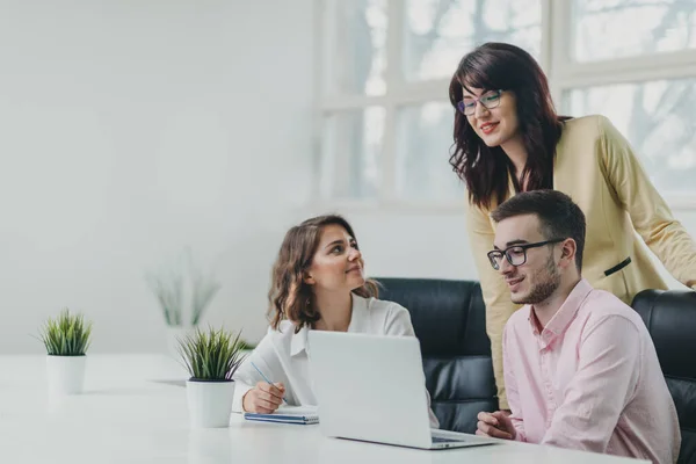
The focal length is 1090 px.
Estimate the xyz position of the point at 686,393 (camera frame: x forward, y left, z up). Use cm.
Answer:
(272, -84, -40)

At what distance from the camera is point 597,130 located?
3062 millimetres

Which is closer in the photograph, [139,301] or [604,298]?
[604,298]

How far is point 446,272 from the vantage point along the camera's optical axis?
5258mm

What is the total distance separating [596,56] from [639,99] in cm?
32

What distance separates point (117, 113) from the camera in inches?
209

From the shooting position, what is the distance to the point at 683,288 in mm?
4355

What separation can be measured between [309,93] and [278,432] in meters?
3.88

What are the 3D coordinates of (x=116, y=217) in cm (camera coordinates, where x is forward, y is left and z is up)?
(529, 112, 7)

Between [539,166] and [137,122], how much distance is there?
9.07ft

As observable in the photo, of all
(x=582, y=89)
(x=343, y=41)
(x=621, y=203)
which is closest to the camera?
(x=621, y=203)

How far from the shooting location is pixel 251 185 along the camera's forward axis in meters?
5.80

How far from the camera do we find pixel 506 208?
2.62 meters

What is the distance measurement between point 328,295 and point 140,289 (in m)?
2.31

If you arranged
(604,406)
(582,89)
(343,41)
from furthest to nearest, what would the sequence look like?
(343,41) → (582,89) → (604,406)

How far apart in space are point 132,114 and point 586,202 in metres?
2.90

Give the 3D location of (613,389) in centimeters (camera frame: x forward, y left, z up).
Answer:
(235, -57, -34)

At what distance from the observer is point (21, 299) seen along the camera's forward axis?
5020mm

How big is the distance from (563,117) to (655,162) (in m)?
1.44

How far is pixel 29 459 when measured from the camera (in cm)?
201

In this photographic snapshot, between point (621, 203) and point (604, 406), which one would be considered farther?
point (621, 203)

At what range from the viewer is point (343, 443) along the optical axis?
223cm

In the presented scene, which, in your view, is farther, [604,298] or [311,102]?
[311,102]
